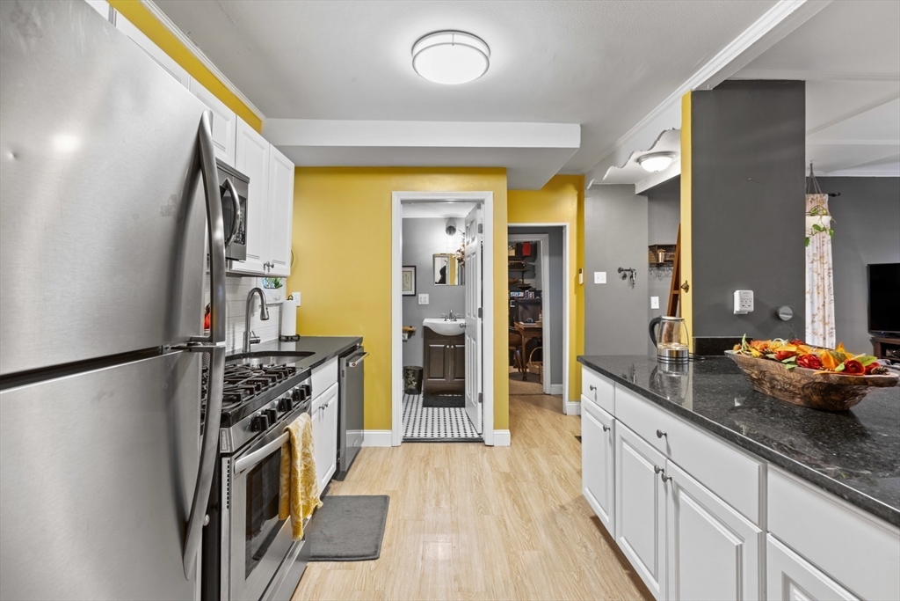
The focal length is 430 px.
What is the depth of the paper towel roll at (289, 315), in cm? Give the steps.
Edge pixels: (289, 299), (288, 336)
True span: about 27.7 cm
Span in pixels = sqrt((289 - 288)^2 + (336 - 299)^2) = 37 px
Distance = focal length * true span / span in pixels = 430 * 27.7 / 37 = 321.9 cm
